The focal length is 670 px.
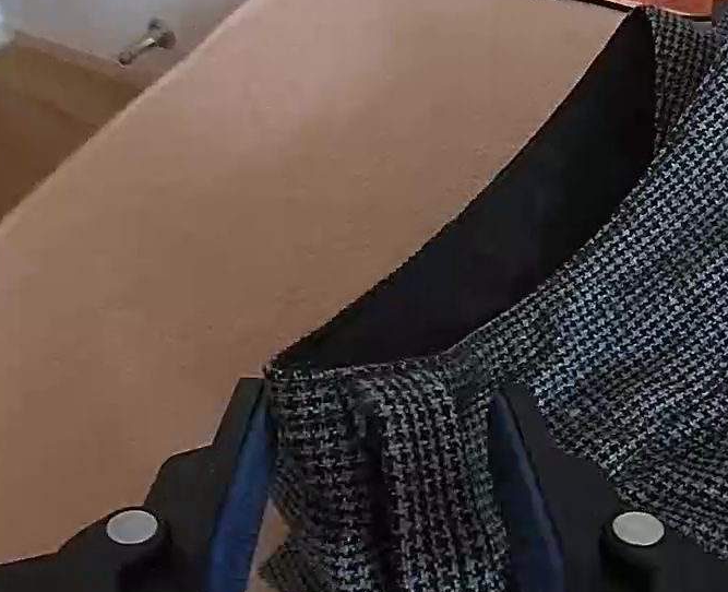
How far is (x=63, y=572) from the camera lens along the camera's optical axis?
0.068m

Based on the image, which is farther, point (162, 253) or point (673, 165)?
point (162, 253)

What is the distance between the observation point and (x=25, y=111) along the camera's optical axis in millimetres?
1084

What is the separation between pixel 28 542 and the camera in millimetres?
204

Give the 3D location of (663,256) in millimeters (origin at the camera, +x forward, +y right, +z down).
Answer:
(150, 71, -8)

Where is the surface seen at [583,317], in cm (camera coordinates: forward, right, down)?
(15.5, 5.2, 0.6)

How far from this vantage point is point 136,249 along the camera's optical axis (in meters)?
0.278

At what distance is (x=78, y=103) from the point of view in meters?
1.047

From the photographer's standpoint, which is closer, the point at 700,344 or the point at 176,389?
the point at 700,344

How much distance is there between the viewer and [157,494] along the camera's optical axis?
8.6 cm

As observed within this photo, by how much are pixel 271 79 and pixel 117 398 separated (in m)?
0.182

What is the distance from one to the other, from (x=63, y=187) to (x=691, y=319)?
299mm

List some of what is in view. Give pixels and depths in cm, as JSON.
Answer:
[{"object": "peach bed cover", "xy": [99, 251], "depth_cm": 28.4}]

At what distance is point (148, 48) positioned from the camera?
861 mm

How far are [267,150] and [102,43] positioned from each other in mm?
894

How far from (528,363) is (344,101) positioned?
18.8 cm

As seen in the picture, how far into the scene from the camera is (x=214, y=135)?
1.021 ft

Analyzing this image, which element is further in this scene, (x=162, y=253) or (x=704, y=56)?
(x=162, y=253)
